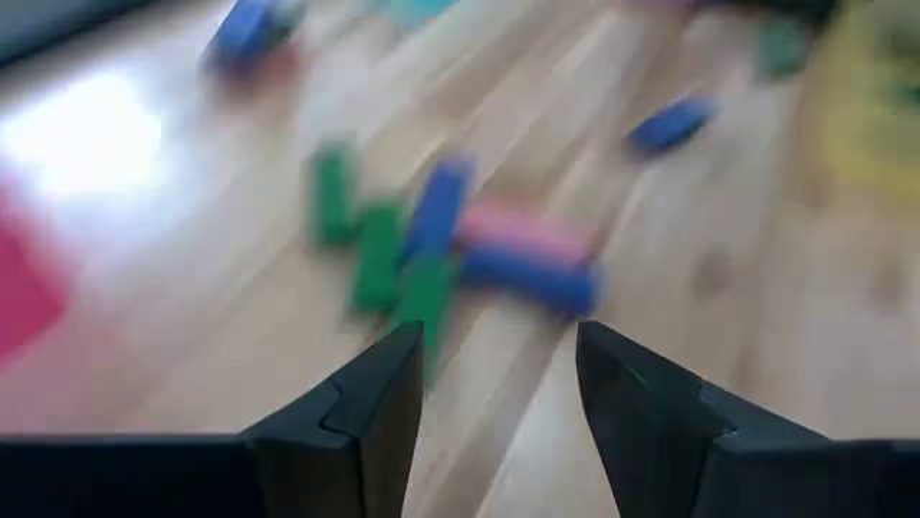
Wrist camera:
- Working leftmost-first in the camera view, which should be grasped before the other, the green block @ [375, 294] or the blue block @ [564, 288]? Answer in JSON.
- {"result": "the green block"}
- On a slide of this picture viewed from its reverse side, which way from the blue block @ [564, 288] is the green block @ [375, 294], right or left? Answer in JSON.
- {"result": "right"}
